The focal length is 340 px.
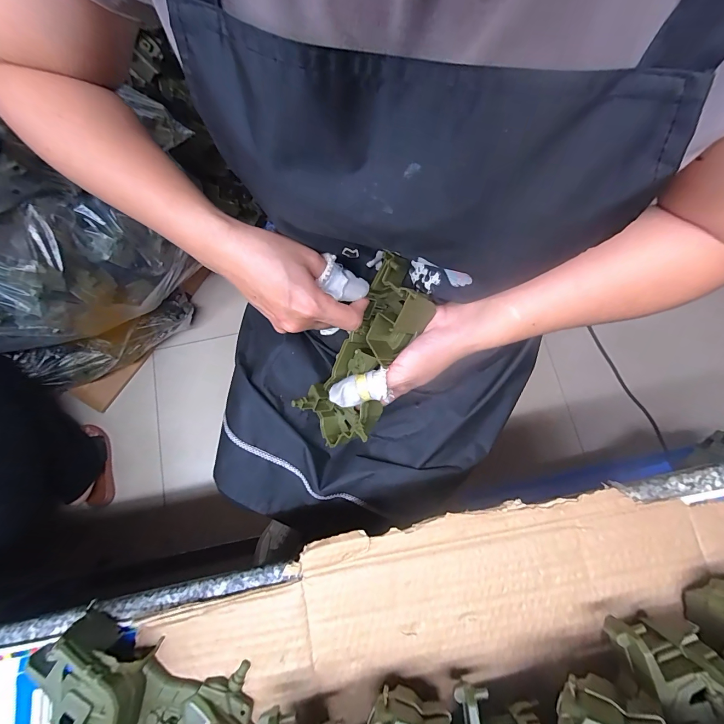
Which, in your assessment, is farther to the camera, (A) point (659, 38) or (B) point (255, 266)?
(B) point (255, 266)

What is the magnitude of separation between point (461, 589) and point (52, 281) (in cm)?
82.3

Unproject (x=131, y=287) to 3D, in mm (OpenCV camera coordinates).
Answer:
(-513, -165, 762)

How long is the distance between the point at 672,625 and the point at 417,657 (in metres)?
0.198

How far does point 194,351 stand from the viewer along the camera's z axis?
1.087m

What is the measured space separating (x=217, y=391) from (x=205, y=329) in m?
0.205

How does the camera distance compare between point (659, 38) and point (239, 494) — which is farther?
point (239, 494)

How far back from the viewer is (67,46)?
22.6 cm

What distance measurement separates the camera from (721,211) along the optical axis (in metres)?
0.206

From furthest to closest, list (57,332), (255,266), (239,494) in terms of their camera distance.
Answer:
1. (57,332)
2. (239,494)
3. (255,266)

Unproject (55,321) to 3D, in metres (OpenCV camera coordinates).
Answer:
(-0.630, -0.084, 0.703)

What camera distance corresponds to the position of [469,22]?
13.5 centimetres

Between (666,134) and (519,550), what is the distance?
28.1 cm

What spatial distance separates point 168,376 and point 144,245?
42.7 cm

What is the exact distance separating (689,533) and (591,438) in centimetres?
84.4

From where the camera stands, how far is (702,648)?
0.215 metres

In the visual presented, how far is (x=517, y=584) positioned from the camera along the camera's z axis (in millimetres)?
272

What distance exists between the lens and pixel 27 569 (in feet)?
2.426

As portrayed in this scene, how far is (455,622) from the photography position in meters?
0.266

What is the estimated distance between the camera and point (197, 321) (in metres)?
1.099

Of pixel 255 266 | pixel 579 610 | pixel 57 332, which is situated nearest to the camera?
pixel 255 266

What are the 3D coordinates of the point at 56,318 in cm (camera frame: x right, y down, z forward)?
(-62.7, -8.9, 70.2)

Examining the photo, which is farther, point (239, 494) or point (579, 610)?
point (239, 494)
